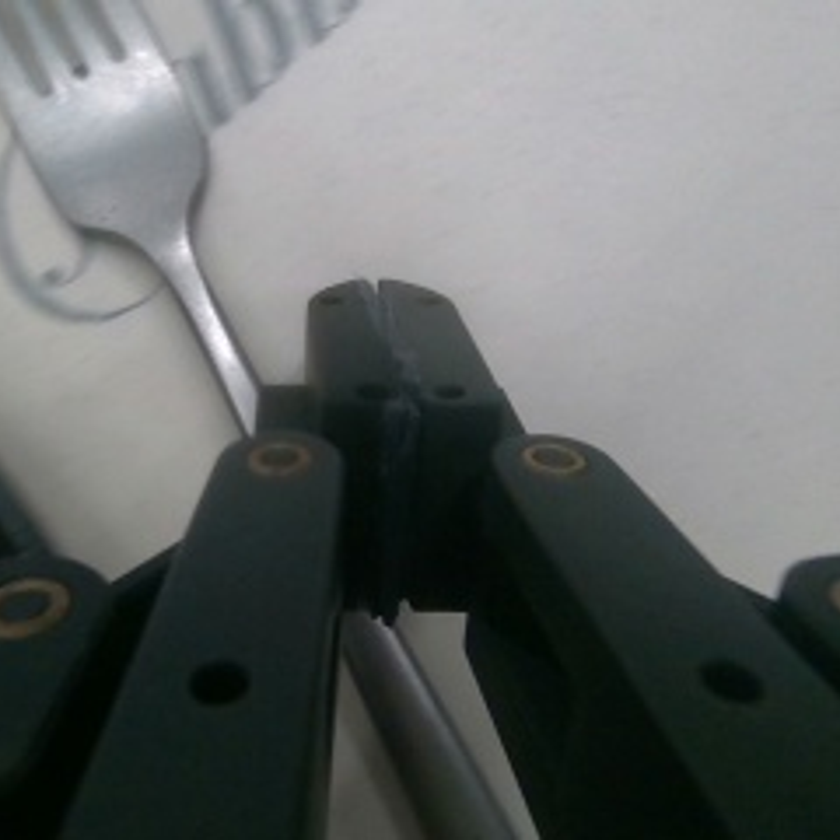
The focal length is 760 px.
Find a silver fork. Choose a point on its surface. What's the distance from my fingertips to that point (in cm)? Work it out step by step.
Where the fingertips would meet: at (355, 387), depth ≈ 10.8 cm
Silver fork: at (82, 78), depth ≈ 10.9 cm
Forward = object depth − fingertip depth = 10.9 − 10.8 = 0.1 cm
Right of the fingertips ≈ -3.9 cm
Down from the fingertips ≈ -4.5 cm
Distance = √(forward² + right² + down²) = √(0.1² + (-3.9)² + (-4.5)²) = 6.0 cm
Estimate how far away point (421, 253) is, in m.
0.110
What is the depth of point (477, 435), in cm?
8.2
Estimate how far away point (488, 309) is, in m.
0.110
